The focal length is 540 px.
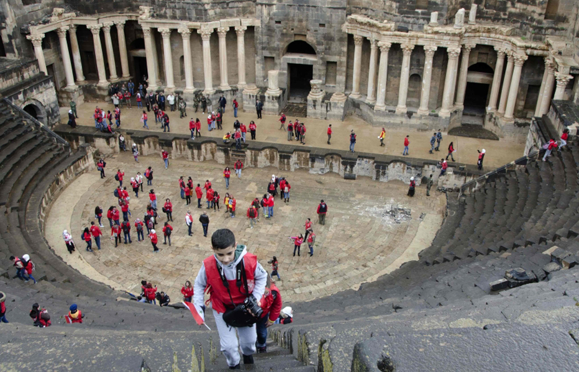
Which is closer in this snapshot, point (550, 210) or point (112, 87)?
point (550, 210)

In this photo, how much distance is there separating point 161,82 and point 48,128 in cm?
918

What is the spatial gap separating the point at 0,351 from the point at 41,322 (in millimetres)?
5967

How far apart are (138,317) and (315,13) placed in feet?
73.3

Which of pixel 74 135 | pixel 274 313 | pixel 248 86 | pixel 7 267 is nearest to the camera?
pixel 274 313

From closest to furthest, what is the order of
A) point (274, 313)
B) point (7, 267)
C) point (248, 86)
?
1. point (274, 313)
2. point (7, 267)
3. point (248, 86)

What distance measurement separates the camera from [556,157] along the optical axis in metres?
21.1

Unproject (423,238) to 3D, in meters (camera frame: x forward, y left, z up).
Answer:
(20.77, -5.13, -2.00)

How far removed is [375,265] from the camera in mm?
19071

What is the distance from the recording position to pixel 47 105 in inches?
1104

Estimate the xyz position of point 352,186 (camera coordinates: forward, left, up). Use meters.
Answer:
(24.86, -2.89, -0.03)

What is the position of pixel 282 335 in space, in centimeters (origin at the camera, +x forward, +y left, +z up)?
(946, 11, -261)

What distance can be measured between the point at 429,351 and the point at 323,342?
165 cm

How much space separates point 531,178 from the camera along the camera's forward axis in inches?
818

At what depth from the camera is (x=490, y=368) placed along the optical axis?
513cm

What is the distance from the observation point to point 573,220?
51.8ft

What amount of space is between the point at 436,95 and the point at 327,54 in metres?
6.55

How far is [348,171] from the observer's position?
2544cm

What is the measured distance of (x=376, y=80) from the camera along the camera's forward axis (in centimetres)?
3086

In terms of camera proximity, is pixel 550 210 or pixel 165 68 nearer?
pixel 550 210

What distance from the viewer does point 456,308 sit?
9.48 meters

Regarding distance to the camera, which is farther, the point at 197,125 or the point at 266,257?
the point at 197,125

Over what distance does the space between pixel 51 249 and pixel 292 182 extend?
1081 centimetres
